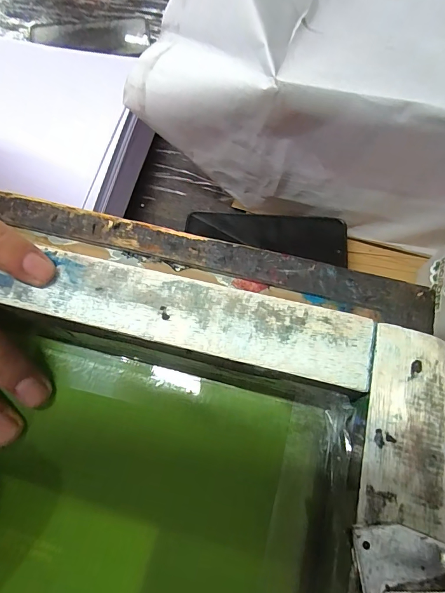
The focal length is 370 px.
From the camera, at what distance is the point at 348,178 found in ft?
1.07

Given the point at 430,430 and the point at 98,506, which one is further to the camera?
the point at 98,506

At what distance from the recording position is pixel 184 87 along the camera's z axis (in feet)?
1.03

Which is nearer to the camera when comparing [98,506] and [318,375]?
[318,375]

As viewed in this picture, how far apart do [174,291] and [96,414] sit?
7.4 cm

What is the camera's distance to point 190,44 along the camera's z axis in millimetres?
318

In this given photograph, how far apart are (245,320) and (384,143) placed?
0.22 m

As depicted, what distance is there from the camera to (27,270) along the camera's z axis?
151mm

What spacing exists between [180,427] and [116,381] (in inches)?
1.57

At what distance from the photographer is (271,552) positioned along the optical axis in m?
0.15

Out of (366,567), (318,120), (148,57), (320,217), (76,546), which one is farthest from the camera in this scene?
(320,217)

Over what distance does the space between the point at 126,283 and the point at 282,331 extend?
0.223ft

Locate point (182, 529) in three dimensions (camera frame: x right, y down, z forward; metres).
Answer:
(-0.017, 0.100, 0.154)

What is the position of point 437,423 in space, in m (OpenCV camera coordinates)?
(0.077, 0.046, 0.129)

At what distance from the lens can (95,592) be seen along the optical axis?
0.485ft

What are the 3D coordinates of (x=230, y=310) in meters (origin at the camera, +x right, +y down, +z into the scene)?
(0.004, 0.007, 0.149)

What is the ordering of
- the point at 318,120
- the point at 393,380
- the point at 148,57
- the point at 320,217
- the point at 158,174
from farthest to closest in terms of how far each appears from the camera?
the point at 158,174 → the point at 320,217 → the point at 148,57 → the point at 318,120 → the point at 393,380

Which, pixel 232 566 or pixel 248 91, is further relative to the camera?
pixel 248 91

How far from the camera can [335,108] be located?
264mm

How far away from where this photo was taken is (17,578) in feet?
0.49

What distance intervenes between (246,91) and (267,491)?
0.27 metres

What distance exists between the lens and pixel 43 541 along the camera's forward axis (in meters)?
0.16

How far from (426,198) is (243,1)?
0.707 ft
